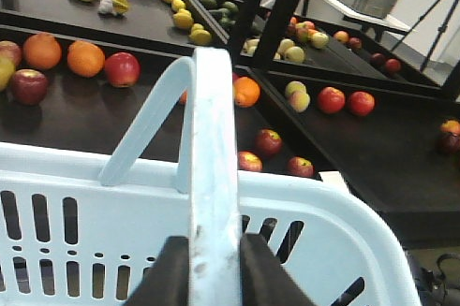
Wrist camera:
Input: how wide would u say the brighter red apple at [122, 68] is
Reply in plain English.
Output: Width-wise, the brighter red apple at [122, 68] comes in at 9.3 centimetres.
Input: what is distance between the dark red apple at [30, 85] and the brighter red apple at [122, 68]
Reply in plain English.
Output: Between the dark red apple at [30, 85] and the brighter red apple at [122, 68], the distance is 27.0 centimetres.
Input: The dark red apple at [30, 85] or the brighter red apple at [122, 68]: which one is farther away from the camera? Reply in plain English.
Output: Measured from the camera, the farther of the dark red apple at [30, 85] and the brighter red apple at [122, 68] is the brighter red apple.
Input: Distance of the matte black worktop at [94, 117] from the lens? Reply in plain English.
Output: The estimated depth of the matte black worktop at [94, 117] from the camera is 109.6 centimetres.
